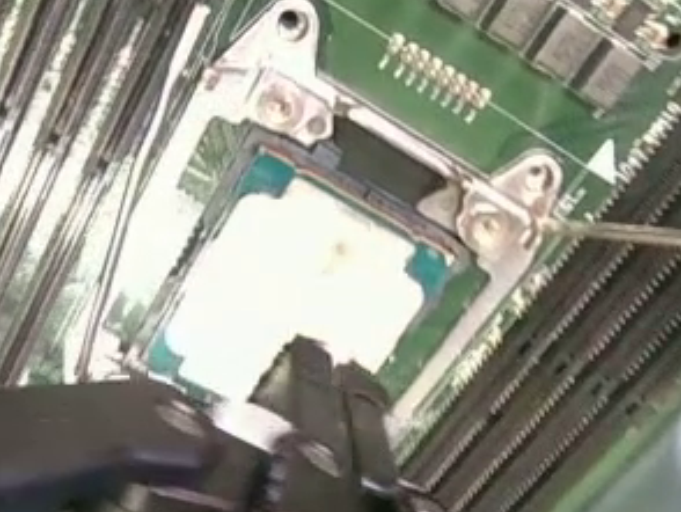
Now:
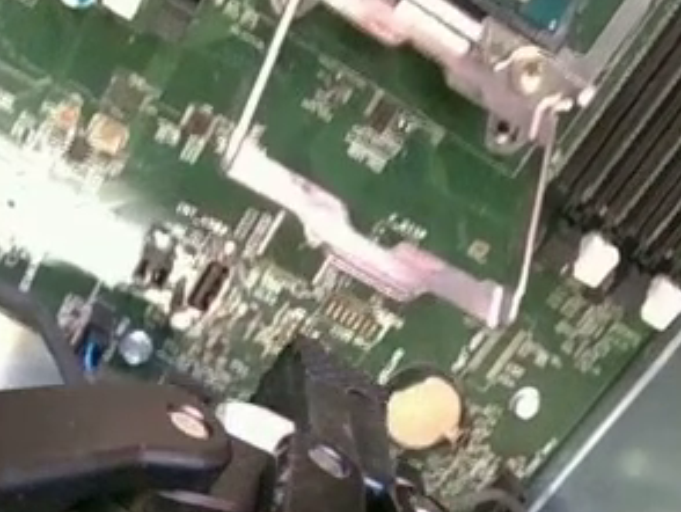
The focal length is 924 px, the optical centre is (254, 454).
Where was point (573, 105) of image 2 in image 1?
hidden
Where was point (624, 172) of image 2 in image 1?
out of view
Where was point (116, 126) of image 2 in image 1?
out of view
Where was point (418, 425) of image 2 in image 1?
out of view
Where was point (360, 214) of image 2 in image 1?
out of view
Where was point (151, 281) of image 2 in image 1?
out of view
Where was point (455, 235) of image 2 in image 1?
out of view
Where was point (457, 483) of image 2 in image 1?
out of view
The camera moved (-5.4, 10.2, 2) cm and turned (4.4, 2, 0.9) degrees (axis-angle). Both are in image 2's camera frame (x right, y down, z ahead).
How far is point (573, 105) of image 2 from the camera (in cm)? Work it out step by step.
Match in image 1: hidden, so can't triangulate
Estimated depth: about 20.0 cm
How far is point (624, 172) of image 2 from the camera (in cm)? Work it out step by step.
Match in image 1: out of view, so can't triangulate
Estimated depth: about 20.6 cm
